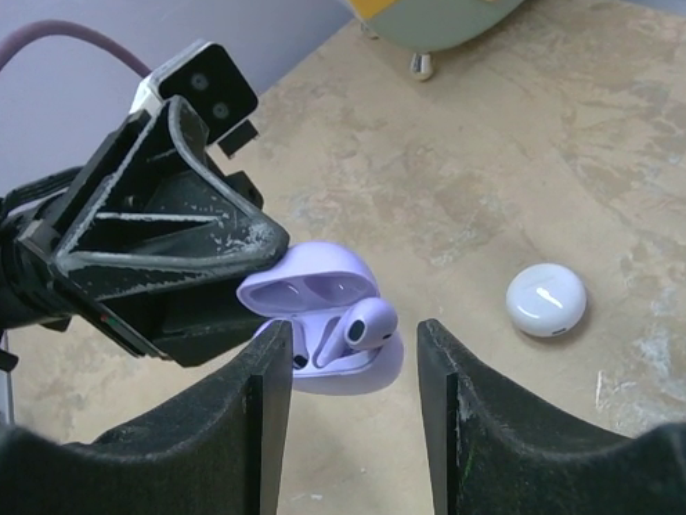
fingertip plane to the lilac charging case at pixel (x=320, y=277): 1.8cm
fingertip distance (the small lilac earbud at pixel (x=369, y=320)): 0.7cm
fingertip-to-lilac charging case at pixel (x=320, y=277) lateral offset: left: 1.0cm
